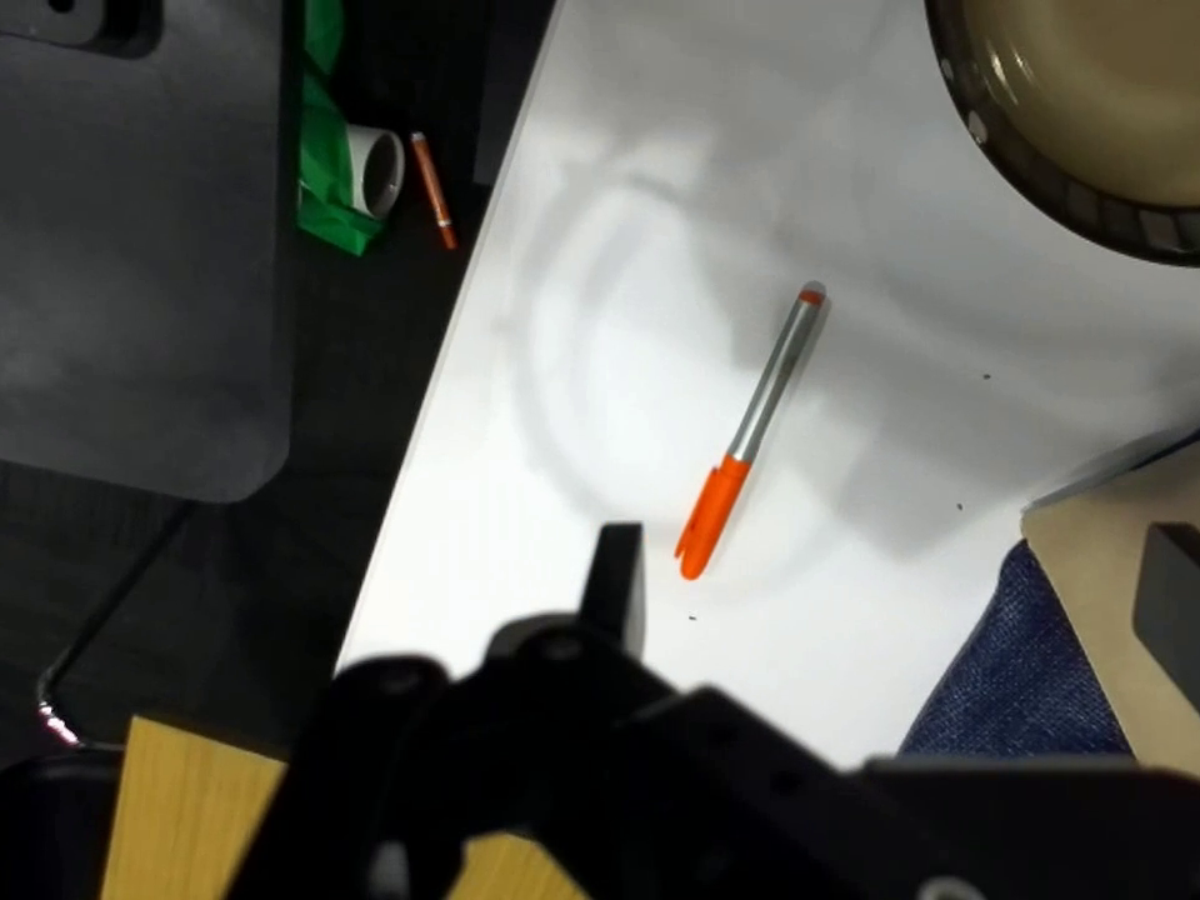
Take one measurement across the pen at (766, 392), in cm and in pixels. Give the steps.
Physical span ≈ 13.9 cm
Edges: (682, 573), (818, 283)
Span in pixels = √((818 - 682)² + (573 - 283)²) = 320 px
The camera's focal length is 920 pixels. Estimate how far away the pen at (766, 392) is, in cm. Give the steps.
Depth = focal length × physical span / span in pixels = 920 × 13.9 / 320 = 40.0 cm
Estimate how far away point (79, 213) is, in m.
0.27
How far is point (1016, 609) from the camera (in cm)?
40.8
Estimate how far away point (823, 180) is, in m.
0.35
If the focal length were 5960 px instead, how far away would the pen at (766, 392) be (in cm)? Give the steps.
Depth = focal length × physical span / span in pixels = 5960 × 13.9 / 320 = 258.9 cm
